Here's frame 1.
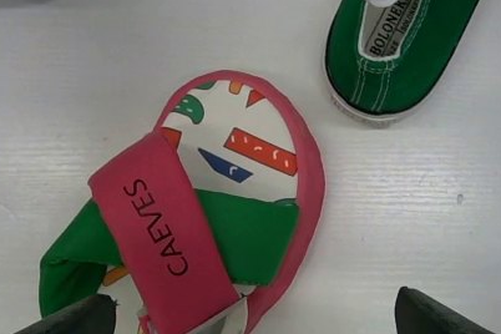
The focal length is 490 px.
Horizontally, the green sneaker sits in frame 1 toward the right.
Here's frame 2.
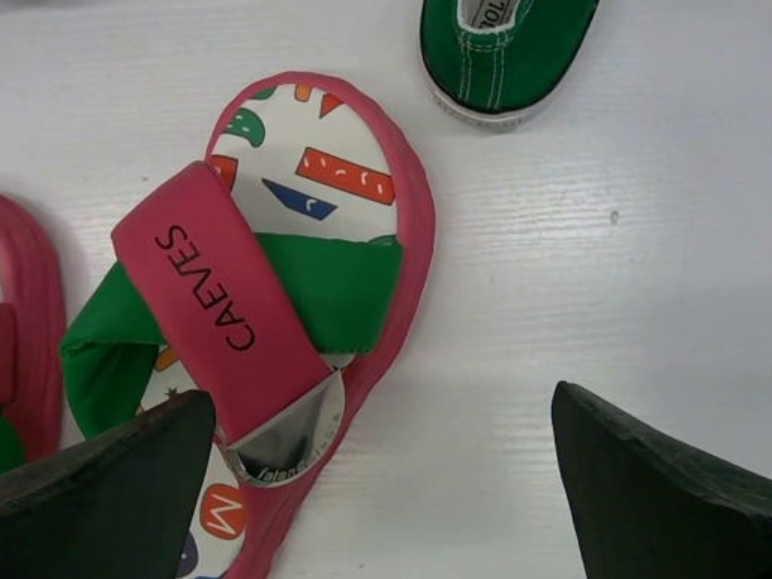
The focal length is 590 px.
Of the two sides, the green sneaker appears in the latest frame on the right.
